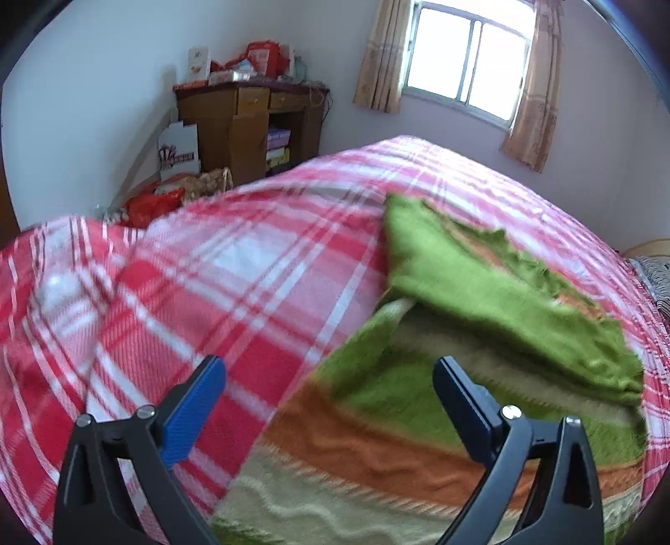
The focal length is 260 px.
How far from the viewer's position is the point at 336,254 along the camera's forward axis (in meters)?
0.200

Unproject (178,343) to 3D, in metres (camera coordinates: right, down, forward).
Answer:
(-0.084, 0.032, 0.127)

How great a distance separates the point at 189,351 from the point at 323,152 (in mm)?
2345

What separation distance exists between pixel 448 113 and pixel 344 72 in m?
0.915

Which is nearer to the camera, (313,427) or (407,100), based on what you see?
(313,427)

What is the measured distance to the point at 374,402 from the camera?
0.373 feet

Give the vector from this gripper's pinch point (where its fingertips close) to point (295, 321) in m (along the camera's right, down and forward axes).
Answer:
(-0.017, -0.014, 0.019)

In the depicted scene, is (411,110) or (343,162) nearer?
(343,162)

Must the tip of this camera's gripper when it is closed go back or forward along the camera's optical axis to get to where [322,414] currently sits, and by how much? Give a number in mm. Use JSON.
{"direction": "back", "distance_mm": 25}

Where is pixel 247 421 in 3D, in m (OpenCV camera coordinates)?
(-0.037, 0.064, 0.106)

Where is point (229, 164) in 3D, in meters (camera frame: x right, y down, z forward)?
(-0.553, -0.699, 1.296)

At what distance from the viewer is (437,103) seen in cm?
149.7

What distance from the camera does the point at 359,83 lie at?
1.554 metres

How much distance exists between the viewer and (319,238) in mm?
213

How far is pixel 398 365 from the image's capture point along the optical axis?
0.425 ft

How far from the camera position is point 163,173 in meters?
1.305

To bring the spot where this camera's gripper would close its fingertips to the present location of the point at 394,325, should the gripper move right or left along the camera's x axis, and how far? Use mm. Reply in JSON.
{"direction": "right", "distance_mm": 38}

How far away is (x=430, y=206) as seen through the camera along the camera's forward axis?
26.8 cm

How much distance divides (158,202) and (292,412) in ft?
4.691

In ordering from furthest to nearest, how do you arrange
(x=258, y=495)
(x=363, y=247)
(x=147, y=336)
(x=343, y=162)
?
(x=343, y=162)
(x=363, y=247)
(x=147, y=336)
(x=258, y=495)

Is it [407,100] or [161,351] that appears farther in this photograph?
[407,100]

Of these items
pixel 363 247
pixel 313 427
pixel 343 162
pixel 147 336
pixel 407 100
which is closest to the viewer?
pixel 313 427

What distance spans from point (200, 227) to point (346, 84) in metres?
2.190

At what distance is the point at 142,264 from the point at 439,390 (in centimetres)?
21.0

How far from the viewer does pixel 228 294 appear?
15.8 centimetres

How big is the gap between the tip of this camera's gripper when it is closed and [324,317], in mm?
29

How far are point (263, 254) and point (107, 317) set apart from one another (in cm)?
12.4
